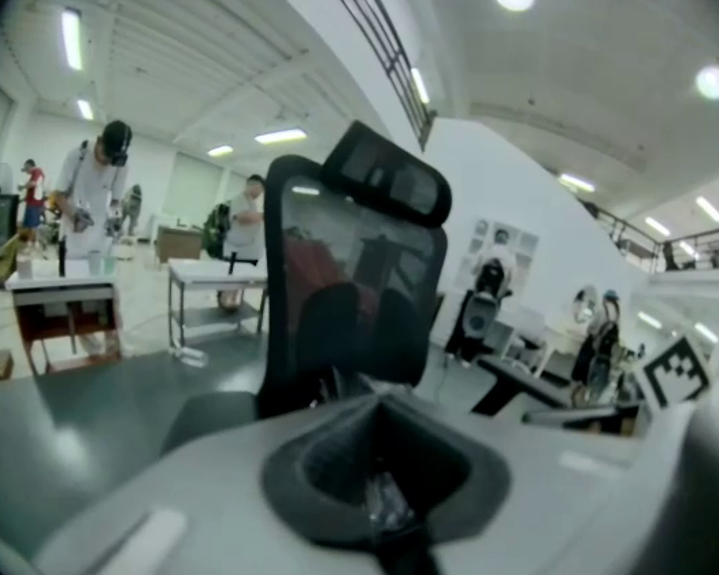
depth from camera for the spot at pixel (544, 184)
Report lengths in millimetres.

2217 mm.

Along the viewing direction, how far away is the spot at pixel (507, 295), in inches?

74.1 in.

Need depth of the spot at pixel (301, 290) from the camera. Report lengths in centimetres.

38.1 cm.

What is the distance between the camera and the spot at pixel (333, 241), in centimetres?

42.2 cm.

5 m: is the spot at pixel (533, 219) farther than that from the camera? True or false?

False.

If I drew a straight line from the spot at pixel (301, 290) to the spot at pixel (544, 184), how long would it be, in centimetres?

371.6 cm.

